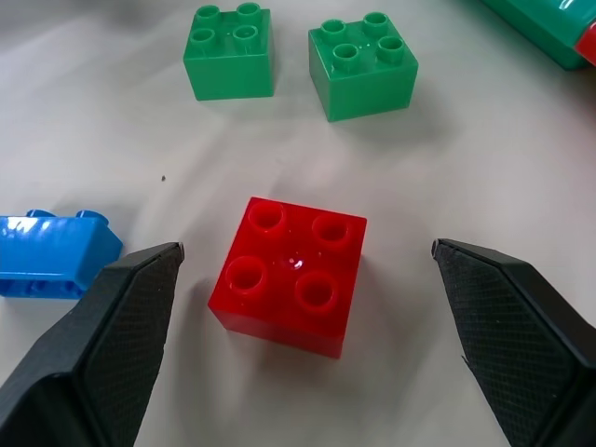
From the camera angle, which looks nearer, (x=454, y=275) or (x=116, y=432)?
(x=116, y=432)

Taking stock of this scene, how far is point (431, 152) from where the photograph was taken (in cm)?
12.6

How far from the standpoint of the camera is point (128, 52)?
170 millimetres

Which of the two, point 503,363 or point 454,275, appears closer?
point 503,363

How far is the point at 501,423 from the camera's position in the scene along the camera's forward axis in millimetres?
72

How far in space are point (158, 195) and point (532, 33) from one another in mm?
160

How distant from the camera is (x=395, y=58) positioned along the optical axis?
0.401ft

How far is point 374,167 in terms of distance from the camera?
0.410 feet

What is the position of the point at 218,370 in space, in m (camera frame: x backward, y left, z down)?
(-0.094, 0.019, 0.037)

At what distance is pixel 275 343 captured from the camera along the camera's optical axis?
0.096m

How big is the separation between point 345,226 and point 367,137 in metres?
0.055

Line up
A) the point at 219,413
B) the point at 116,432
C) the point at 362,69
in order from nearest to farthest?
the point at 116,432 < the point at 219,413 < the point at 362,69

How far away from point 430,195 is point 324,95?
53 millimetres

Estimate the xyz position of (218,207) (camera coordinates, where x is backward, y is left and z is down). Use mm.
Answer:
(-121, 25, -6)

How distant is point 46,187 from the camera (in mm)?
129

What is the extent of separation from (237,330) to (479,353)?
5.7 centimetres

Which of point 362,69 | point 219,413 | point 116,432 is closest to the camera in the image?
point 116,432

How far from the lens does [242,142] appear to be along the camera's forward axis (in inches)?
5.35

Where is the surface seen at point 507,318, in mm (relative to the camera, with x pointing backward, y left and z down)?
(-70, -41, 18)

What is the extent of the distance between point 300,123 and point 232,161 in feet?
0.099

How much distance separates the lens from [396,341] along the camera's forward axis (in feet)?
0.308

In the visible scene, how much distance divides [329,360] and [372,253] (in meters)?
0.033

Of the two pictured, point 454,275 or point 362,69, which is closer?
point 454,275
